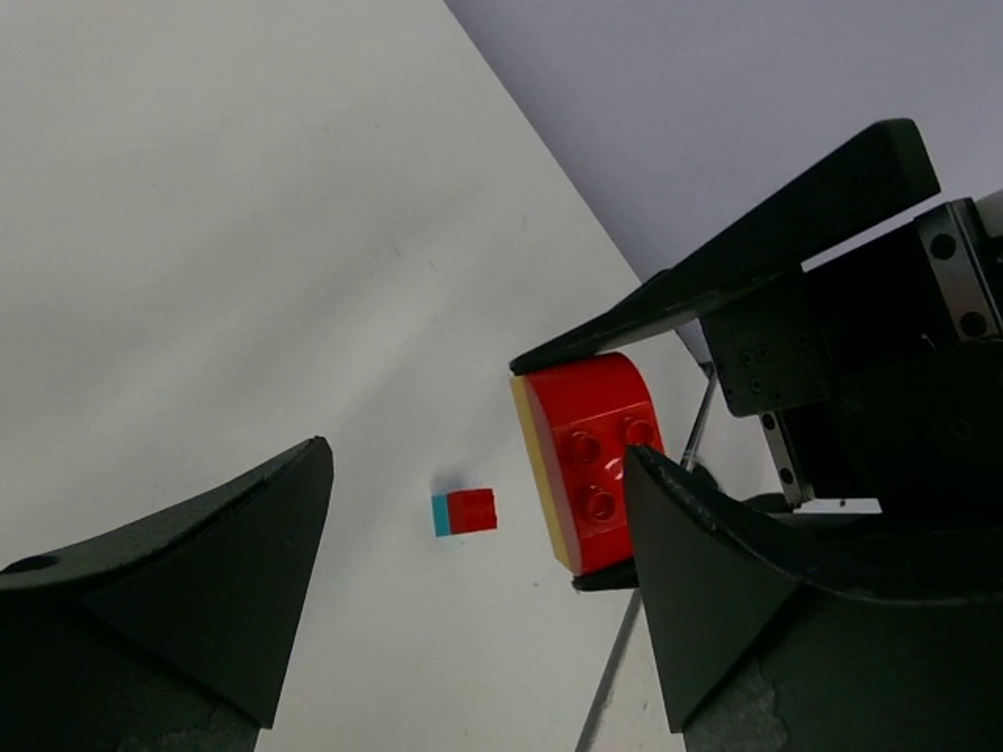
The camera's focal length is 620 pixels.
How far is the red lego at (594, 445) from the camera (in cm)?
18.0
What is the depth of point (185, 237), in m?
0.408
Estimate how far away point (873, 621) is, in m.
0.050
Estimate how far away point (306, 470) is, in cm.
13.0
